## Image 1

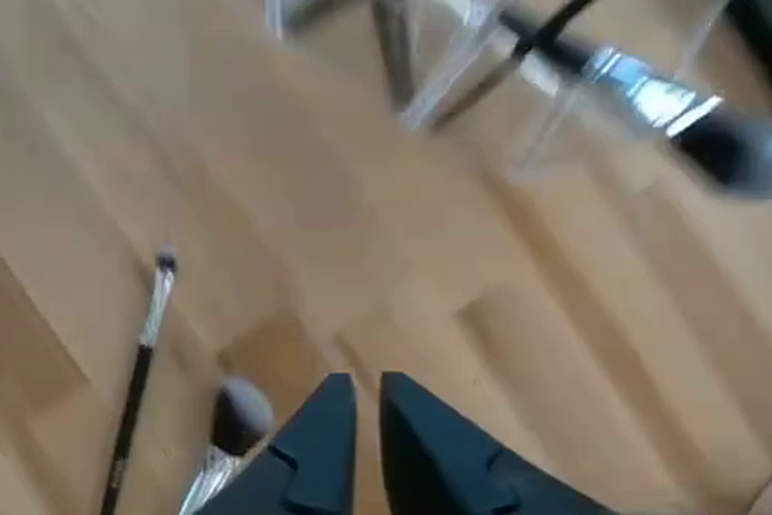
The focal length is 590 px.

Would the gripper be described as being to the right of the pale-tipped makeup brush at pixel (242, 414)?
Yes

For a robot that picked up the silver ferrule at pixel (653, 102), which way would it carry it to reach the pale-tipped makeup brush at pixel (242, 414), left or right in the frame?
Left

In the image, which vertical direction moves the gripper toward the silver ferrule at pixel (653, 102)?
Up

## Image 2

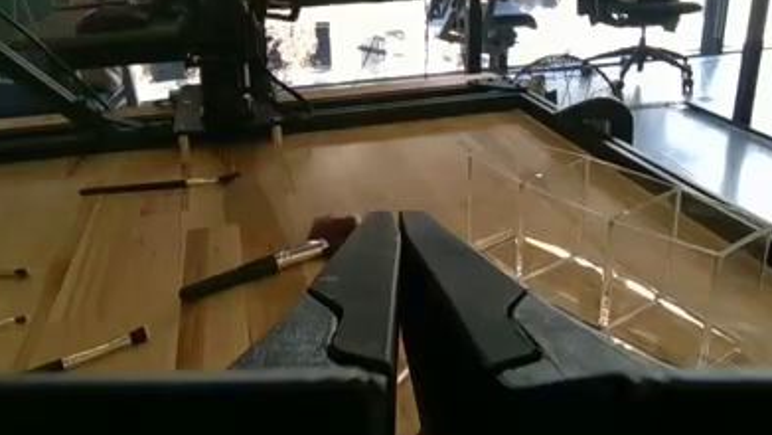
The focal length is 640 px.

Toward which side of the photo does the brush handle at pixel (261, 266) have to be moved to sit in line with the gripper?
Right

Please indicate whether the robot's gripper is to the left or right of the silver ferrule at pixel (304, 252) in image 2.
Right

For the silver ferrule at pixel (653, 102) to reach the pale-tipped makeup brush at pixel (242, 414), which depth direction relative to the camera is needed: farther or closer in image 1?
Farther

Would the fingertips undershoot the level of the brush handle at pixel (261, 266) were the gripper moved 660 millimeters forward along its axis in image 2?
No

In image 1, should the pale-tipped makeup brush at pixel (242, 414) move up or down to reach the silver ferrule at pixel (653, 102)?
Up

